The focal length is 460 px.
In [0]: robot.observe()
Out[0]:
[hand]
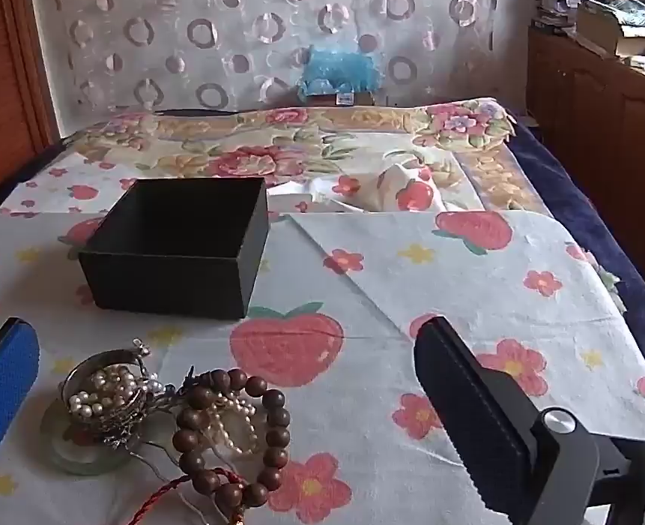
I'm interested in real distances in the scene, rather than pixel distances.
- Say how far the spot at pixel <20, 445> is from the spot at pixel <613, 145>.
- 182.2 centimeters
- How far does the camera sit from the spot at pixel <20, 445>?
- 23.2 centimeters
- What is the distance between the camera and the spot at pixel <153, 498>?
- 21.8 centimeters
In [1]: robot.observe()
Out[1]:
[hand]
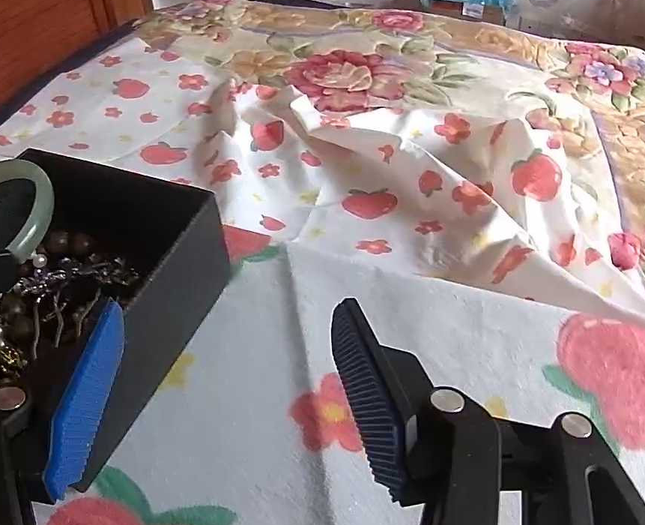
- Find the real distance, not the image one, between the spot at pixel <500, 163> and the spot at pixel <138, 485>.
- 61.6 centimeters
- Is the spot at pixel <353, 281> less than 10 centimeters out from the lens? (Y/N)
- N
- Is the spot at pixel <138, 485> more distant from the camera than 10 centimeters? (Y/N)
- Y
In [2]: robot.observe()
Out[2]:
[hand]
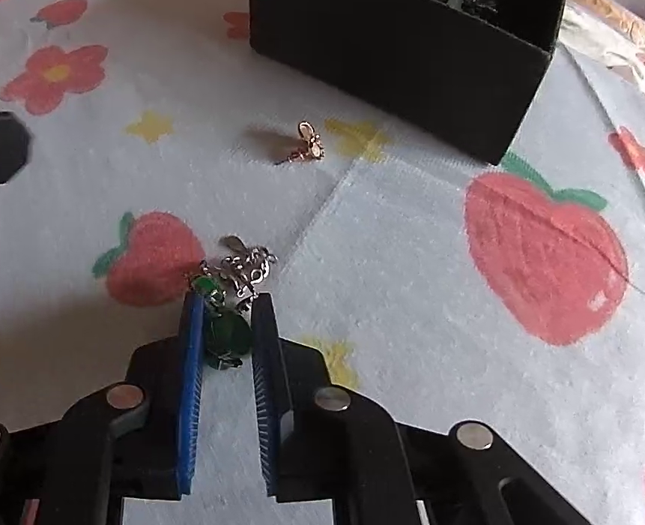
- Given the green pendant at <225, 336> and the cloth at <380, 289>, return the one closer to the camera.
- The green pendant
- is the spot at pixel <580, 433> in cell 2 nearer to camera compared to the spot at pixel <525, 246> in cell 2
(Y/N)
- Y
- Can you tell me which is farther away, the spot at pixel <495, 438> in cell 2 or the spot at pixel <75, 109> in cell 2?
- The spot at pixel <75, 109> in cell 2
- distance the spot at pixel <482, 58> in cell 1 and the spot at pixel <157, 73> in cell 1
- 75.7 centimeters
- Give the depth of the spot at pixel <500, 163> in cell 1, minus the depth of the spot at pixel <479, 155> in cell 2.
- 44.9 centimeters
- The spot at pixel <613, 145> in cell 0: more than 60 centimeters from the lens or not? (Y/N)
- Y
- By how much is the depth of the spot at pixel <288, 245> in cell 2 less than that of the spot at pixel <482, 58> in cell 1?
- 82.6 centimeters
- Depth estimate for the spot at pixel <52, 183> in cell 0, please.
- 100.7 centimeters
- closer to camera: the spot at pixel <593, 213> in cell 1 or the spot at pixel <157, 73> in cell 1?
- The spot at pixel <593, 213> in cell 1
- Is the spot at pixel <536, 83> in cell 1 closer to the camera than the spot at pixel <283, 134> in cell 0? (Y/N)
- Y
